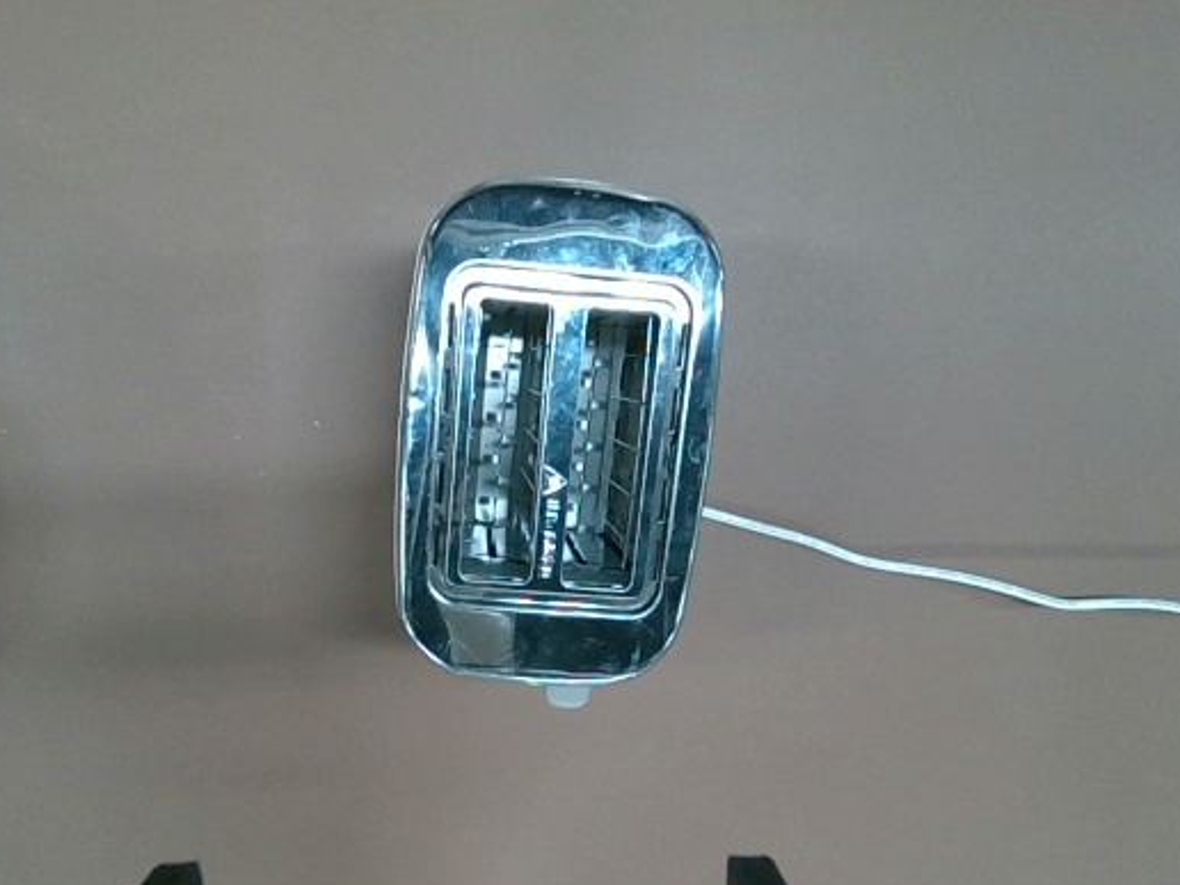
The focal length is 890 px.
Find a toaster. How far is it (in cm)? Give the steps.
Position in the image: (563, 458)
Edges: (533, 680), (576, 186)
Size in pixels = √((576 - 533)² + (680 - 186)²) = 496 px
True size ≈ 24.2 cm
Depth = focal length × true size / size in pixels = 890 × 24.2 / 496 = 43.4 cm
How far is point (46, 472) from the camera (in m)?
0.593
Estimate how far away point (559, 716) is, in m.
0.652
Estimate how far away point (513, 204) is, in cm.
41.0
